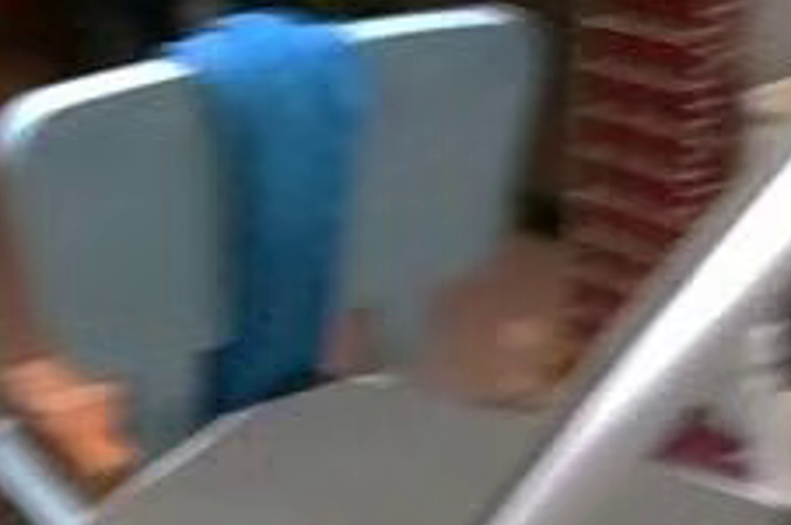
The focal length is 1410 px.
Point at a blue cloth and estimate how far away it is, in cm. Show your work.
Position in the image: (278, 162)
Edges: (262, 10), (296, 390)
Apparent size = √((296 - 262)² + (390 - 10)²) = 382 px
True size ≈ 24.3 cm
Depth = focal length × true size / apparent size = 1410 × 24.3 / 382 = 89.7 cm
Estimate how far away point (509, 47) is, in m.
0.927
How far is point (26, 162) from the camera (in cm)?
78.1
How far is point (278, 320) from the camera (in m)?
0.901
